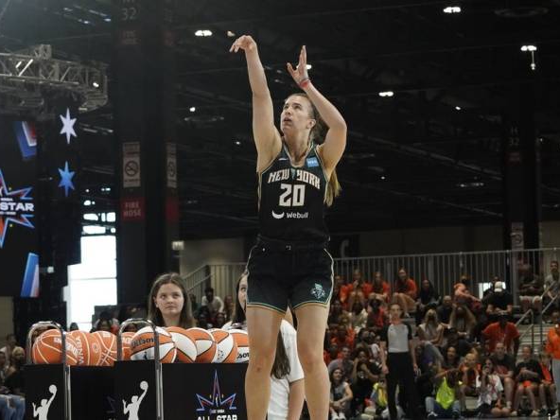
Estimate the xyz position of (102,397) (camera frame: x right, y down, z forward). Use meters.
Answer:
(-1.16, 1.23, 7.66)

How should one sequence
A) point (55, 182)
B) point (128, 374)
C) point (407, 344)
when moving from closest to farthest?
point (128, 374) → point (407, 344) → point (55, 182)

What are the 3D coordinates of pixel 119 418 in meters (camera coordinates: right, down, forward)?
(-0.99, 1.29, 7.19)

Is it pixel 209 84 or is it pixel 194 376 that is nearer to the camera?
pixel 194 376

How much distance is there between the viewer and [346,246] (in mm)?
55856

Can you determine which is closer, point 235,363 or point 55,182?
point 235,363

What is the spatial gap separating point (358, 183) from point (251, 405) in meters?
41.5

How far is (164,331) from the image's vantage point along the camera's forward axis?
7151mm

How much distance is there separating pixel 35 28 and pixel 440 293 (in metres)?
10.9

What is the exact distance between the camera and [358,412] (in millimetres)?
20681

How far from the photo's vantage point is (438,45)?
25.6m

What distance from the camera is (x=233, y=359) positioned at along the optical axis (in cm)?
749

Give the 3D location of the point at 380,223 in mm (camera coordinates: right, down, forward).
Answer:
(5007, 682, 57698)

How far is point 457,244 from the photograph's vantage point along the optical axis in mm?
56317

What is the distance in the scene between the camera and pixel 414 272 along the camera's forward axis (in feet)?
91.7

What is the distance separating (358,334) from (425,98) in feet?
43.0

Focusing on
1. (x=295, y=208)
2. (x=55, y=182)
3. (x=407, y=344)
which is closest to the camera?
(x=295, y=208)

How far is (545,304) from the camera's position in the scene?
23.9 metres

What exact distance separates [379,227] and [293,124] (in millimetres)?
52573

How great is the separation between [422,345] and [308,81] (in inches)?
632

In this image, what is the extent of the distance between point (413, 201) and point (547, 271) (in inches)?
1016

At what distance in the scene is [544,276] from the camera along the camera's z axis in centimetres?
2578

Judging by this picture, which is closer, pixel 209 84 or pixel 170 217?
pixel 170 217
